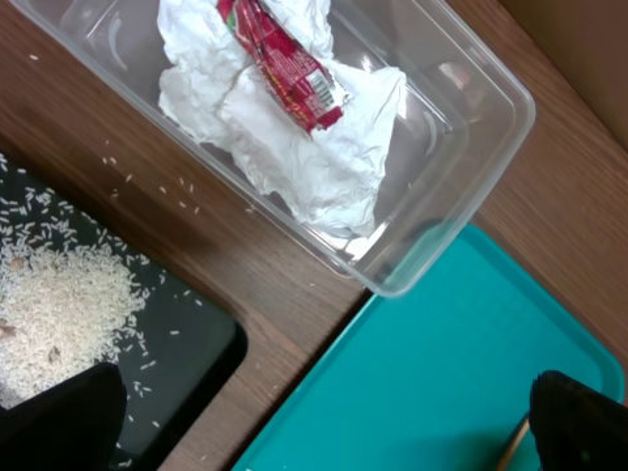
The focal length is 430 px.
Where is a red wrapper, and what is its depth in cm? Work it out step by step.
Position in the image: (309, 92)
Edges: (263, 73), (299, 43)
Apparent size = sqrt((299 - 263)^2 + (73 - 43)^2) = 47 px
Physical size: about 3.9 cm
Depth = focal length * physical size / apparent size = 430 * 3.9 / 47 = 35.7 cm
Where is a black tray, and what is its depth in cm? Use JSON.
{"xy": [199, 355], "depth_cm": 37.4}
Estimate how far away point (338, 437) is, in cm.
40.9
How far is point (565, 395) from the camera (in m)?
0.083
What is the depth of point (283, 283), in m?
0.388
